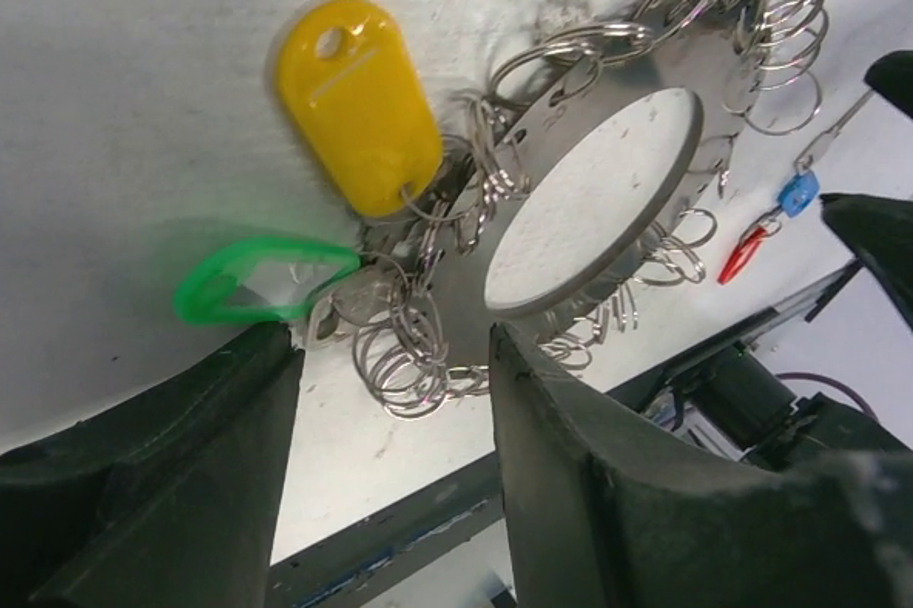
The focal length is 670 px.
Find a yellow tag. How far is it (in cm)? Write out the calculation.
Pixel: (347, 77)
Opposite edges: (305, 135), (416, 79)
Span in the image = sqrt((416 - 305)^2 + (135 - 79)^2) = 124 px
Real span ≈ 2.2 cm
Depth = focal length * real span / span in the image = 670 * 2.2 / 124 = 11.9 cm
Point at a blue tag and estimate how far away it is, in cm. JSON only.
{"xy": [801, 189], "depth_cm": 33.7}
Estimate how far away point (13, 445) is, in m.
0.125
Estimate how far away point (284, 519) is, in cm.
23.4
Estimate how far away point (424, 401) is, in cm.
22.6
